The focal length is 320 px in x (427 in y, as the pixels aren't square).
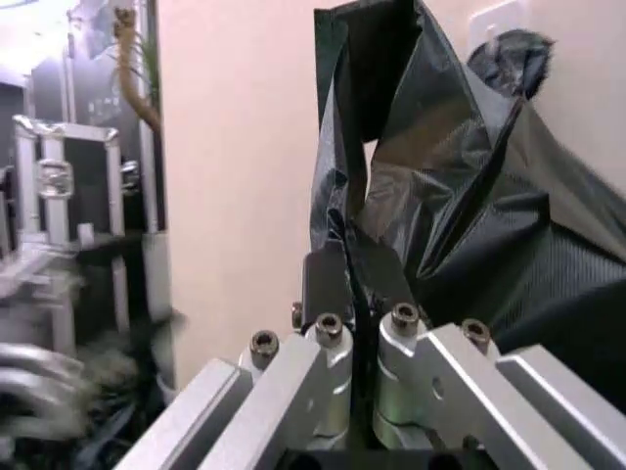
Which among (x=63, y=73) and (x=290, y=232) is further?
(x=63, y=73)

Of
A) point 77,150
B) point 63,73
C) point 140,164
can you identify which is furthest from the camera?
point 63,73

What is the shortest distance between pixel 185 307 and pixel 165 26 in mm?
430

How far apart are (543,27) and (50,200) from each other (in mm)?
1126

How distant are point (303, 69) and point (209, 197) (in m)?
0.252

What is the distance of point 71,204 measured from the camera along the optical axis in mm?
928

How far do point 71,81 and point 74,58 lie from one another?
100 millimetres

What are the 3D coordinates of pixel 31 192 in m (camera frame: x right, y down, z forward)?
(-0.757, -0.097, 0.866)

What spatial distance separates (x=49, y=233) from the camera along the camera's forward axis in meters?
0.895

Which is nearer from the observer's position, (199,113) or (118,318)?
(199,113)

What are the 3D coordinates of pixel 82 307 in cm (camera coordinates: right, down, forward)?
(-68.0, 15.6, 95.5)

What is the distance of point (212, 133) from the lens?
56.9 cm

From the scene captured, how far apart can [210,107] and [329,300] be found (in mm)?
538

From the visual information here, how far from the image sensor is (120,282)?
1.022 meters

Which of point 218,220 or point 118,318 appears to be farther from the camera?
point 118,318

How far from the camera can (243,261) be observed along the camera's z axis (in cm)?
53.7

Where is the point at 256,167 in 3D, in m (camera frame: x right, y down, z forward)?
(-0.081, -0.085, 0.508)

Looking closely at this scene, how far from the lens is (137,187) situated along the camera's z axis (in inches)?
53.04

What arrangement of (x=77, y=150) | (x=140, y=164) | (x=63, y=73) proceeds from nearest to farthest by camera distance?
(x=77, y=150) < (x=140, y=164) < (x=63, y=73)

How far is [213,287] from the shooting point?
587 mm

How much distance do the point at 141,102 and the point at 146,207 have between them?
1.174 feet

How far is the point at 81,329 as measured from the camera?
94.9cm

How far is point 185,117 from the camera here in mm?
615
